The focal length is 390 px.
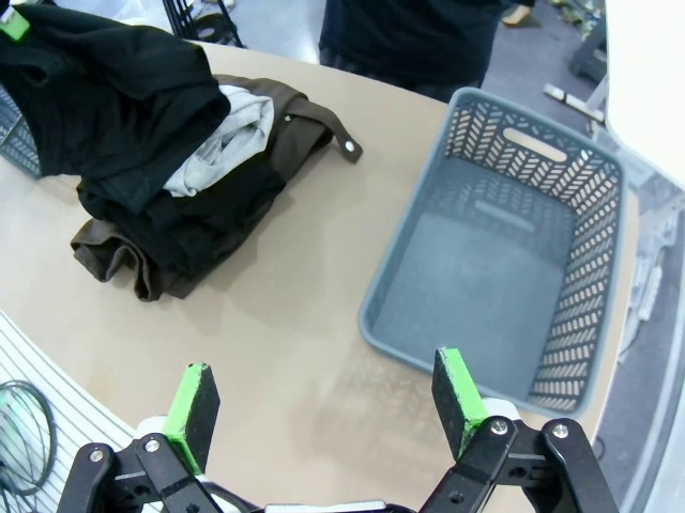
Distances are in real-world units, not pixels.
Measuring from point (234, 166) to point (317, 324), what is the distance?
0.20 metres

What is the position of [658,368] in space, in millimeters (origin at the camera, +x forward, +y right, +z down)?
(1194, 1320, 434)

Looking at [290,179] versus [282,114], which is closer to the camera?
[282,114]

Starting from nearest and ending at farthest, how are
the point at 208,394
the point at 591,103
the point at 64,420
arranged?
the point at 208,394, the point at 64,420, the point at 591,103

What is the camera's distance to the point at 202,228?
362 mm

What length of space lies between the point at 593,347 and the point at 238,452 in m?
0.39

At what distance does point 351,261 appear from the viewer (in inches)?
18.25

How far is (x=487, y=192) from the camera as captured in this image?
48.2 cm

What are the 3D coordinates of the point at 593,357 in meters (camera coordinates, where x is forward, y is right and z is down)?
(0.297, 0.229, 0.085)

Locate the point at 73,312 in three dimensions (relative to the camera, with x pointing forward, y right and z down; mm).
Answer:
(458, -383, 69)

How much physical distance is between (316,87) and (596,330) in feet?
1.66

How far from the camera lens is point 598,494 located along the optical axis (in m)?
0.06

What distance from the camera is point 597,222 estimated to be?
0.39 m

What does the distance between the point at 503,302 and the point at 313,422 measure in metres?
0.26

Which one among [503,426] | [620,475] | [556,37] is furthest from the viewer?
[556,37]

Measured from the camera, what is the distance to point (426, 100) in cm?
54.0

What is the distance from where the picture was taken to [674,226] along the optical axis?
4.121 ft

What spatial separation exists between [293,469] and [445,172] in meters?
0.41

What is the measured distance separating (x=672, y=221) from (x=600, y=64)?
0.94 m

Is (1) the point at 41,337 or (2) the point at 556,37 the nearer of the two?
(1) the point at 41,337

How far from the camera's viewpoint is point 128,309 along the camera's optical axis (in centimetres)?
45.7

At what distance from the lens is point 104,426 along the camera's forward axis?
1.767 feet

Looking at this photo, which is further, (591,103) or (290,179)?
(591,103)
